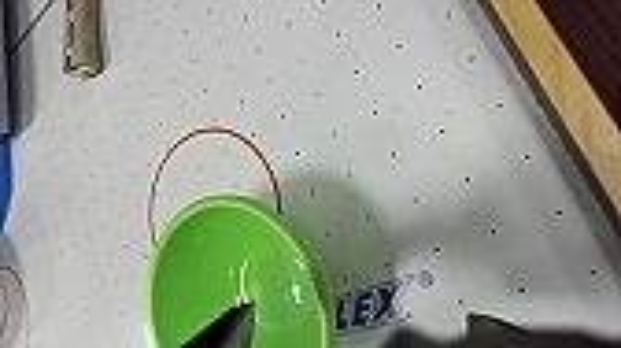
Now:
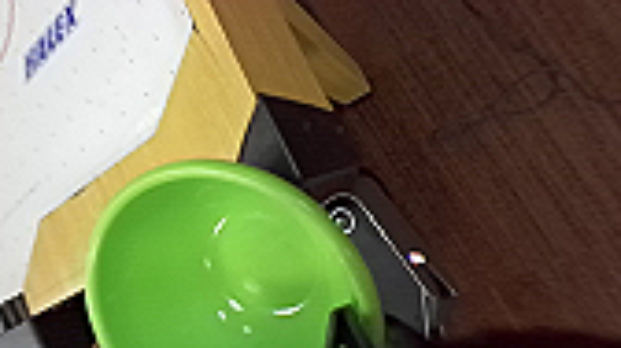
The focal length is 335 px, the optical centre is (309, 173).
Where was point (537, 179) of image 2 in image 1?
out of view
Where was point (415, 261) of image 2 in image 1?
out of view
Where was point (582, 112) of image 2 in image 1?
out of view
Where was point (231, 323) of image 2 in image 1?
out of view
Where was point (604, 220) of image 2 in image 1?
out of view
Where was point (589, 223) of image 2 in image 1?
out of view
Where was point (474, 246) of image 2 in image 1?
out of view
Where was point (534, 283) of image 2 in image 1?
out of view
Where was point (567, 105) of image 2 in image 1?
out of view
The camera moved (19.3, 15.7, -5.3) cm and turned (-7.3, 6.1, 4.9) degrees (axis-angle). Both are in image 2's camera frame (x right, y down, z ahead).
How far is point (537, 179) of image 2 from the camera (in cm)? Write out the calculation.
In image 1: out of view, so can't triangulate
Depth ≈ 78.7 cm
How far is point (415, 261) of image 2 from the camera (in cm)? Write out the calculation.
In image 1: out of view, so can't triangulate
Depth ≈ 66.3 cm
